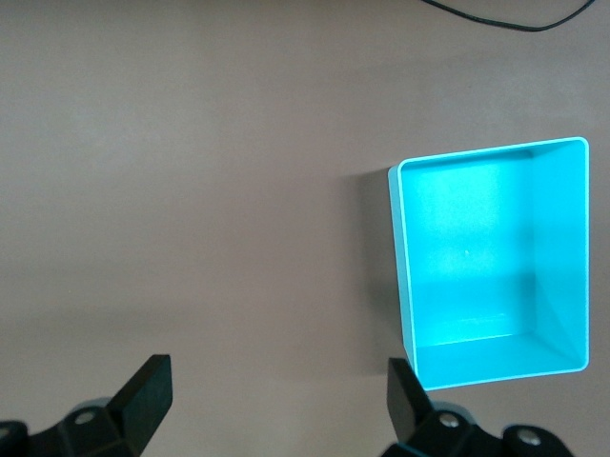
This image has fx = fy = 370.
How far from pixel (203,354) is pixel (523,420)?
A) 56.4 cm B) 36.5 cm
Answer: A) 56.4 cm
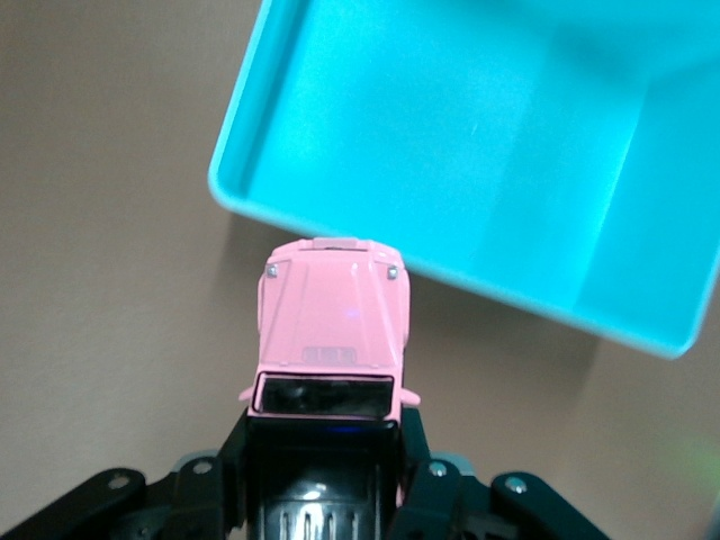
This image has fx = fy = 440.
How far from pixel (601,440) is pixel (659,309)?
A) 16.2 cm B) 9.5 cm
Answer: A) 16.2 cm
